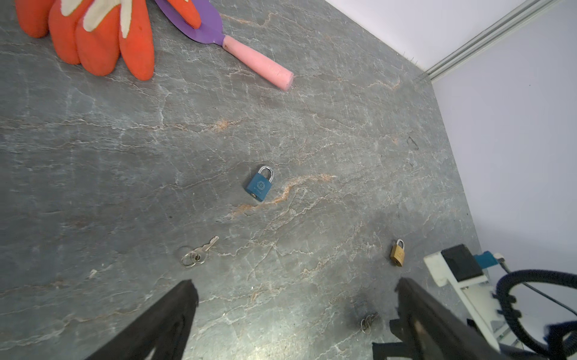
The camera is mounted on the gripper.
Suppose something hits the blue padlock near (259, 185) on the side opposite the brass padlock near (398, 253). Does the blue padlock near (259, 185) move right or left in the image?
A) left
B) right
B) right
If things can only be pushed rightward in the camera's view, which of the brass padlock near (398, 253) or the blue padlock near (259, 185) should be pushed to widen the gap between them?
A) the blue padlock
B) the brass padlock
B) the brass padlock
